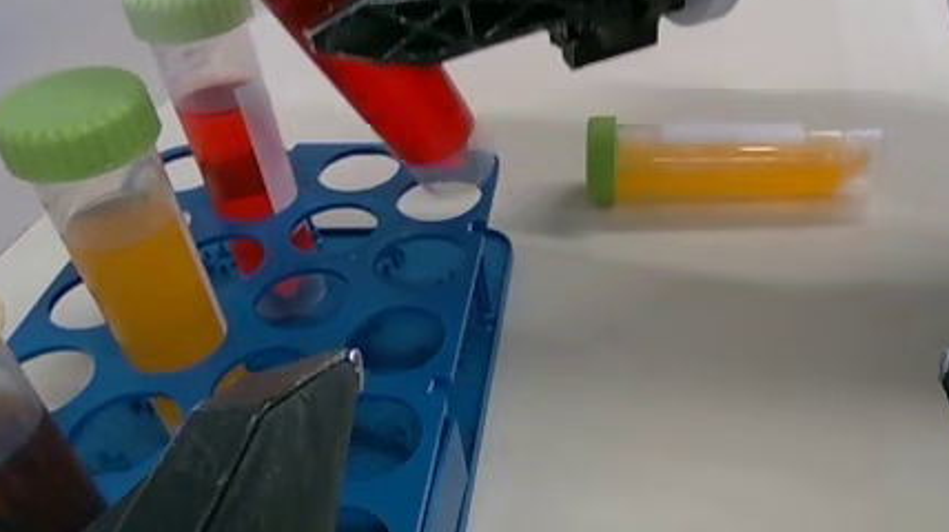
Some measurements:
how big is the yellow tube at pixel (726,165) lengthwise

Around 112 millimeters long.

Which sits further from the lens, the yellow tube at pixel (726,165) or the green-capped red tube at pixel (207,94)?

The yellow tube.

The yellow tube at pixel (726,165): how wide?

That'd be about 32 millimeters.

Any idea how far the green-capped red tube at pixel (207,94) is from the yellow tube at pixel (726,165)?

Looks like 188 millimeters.

